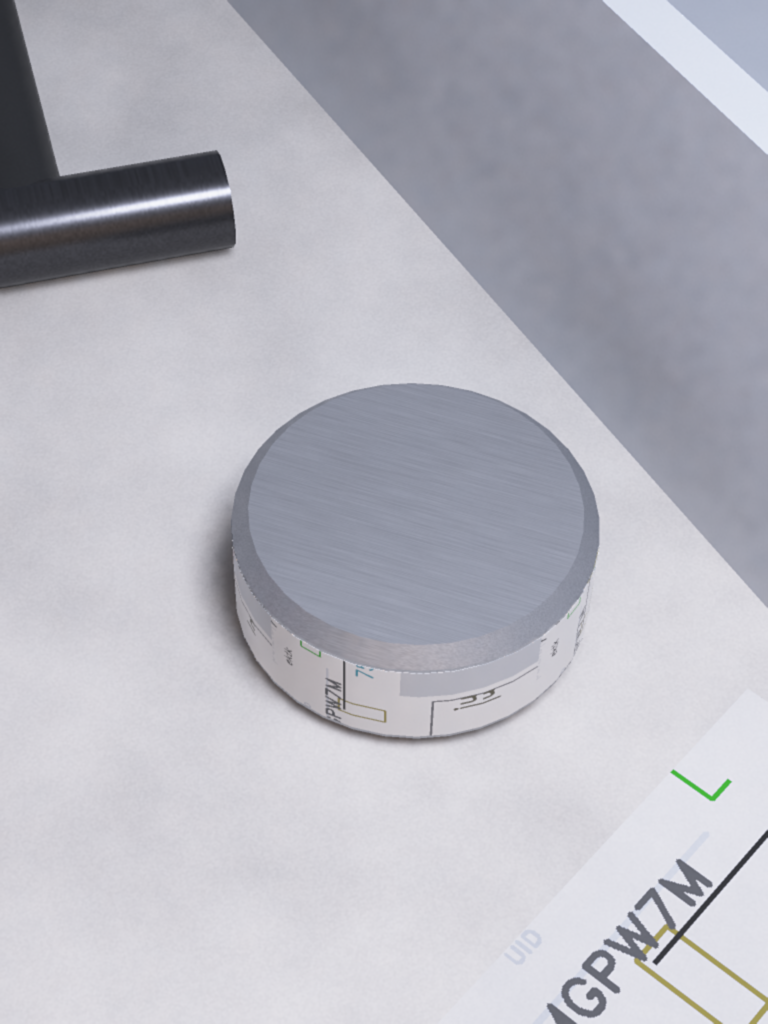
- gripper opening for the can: 0.082 m
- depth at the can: 0.460 m
